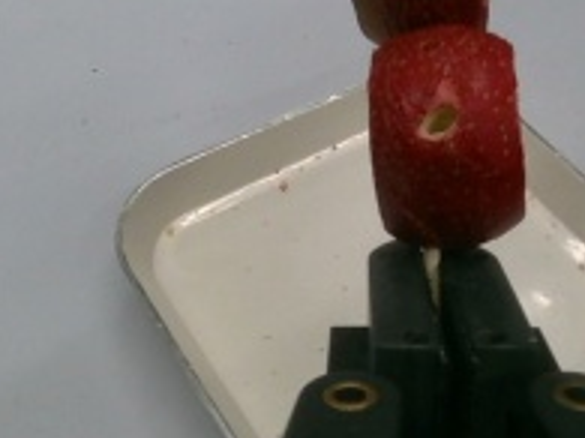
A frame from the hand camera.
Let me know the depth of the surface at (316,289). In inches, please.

about 8.4 inches

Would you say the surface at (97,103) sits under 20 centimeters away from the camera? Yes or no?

no

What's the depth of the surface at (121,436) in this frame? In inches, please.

about 7.3 inches

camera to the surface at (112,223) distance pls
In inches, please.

about 9.1 inches

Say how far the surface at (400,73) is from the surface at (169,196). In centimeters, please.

about 14.7 centimeters

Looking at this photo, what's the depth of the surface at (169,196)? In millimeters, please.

about 223 millimeters

